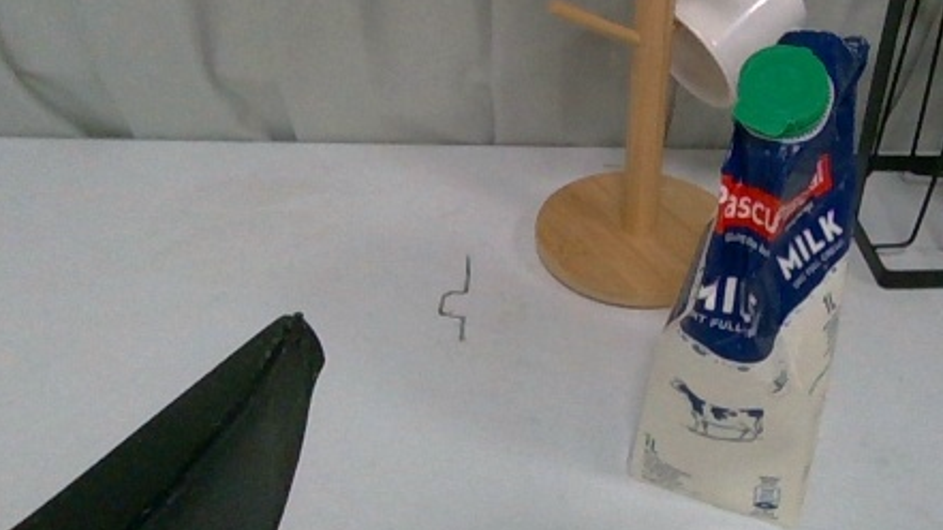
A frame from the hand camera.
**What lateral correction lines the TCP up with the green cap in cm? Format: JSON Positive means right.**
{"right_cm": 6.3}

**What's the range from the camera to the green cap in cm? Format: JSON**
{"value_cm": 28.2}

